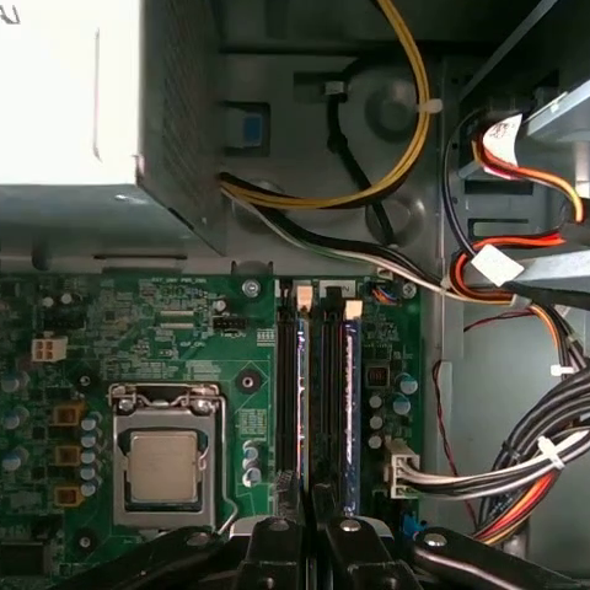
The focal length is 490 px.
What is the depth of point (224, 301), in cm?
21.7
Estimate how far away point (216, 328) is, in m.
0.225
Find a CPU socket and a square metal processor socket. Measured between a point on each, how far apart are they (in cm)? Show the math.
CPU socket: pixel (169, 424), depth ~ 22.0 cm
Square metal processor socket: pixel (162, 455), depth ~ 21.9 cm
Gap in the image plane ~ 1.4 cm
Depth gap = 22.0 - 21.9 = 0.1 cm
Straight-line distance = sqrt(gap in the image plane**2 + depth gap**2) = sqrt(1.4**2 + 0.1**2) = 1.4 cm
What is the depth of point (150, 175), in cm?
9.0
